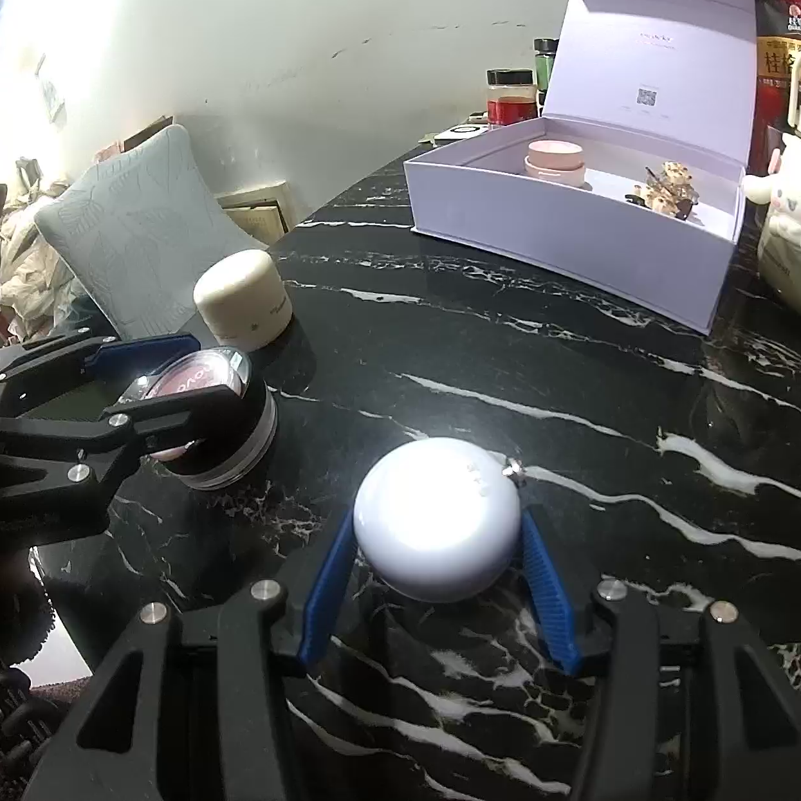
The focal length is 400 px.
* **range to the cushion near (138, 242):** 59 centimetres
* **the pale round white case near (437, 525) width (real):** 4 centimetres
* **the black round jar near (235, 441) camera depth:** 15 centimetres
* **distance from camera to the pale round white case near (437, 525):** 9 centimetres
